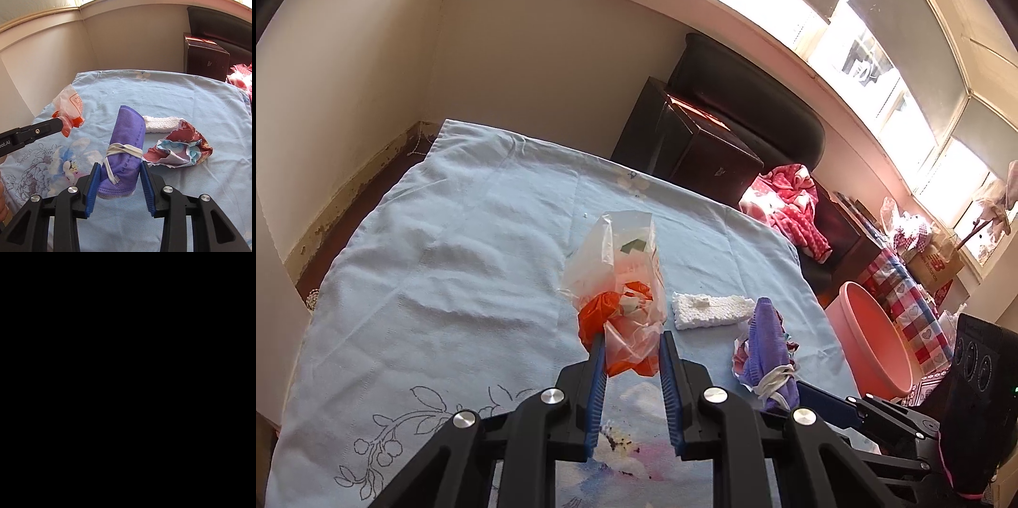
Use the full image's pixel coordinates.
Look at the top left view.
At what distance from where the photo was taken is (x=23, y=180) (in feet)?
0.560

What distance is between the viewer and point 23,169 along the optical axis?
0.191 m

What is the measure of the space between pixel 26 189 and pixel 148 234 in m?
0.210

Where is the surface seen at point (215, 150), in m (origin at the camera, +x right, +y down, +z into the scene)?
(0.142, 0.036, 0.165)

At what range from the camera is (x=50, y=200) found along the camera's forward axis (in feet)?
0.215

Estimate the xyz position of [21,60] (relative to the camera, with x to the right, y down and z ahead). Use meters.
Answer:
(-0.709, -0.467, 0.586)

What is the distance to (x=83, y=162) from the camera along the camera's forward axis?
19.2 centimetres

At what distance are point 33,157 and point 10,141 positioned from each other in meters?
0.163

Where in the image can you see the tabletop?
(213,111)

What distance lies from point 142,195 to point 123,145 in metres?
0.072

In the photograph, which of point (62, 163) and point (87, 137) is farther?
point (87, 137)

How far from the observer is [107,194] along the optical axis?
103 mm

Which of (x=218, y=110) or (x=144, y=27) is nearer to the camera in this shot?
(x=218, y=110)

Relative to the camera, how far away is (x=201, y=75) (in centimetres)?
45.2

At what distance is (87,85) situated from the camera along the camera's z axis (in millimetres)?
385

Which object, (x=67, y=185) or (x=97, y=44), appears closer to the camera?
(x=67, y=185)

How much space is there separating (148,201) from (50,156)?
0.202m

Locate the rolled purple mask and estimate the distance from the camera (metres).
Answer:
(128, 145), 0.126 metres

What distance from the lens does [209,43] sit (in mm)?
453
